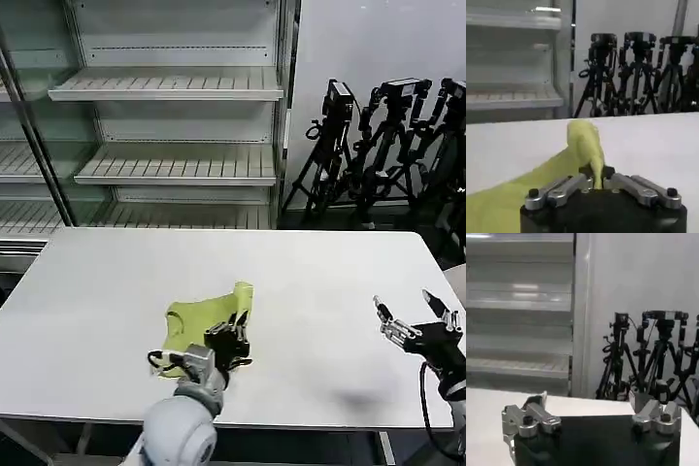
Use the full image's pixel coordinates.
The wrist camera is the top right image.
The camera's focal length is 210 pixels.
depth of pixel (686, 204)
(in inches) About 11.9 in from the camera.
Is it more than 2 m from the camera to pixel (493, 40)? no
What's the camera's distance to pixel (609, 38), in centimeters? It's about 105.7 cm away.
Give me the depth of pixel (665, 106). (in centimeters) Around 140.0 cm.
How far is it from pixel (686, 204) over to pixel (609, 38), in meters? Roughly 0.919 m.
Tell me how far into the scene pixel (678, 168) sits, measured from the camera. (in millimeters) 392 mm from the camera.
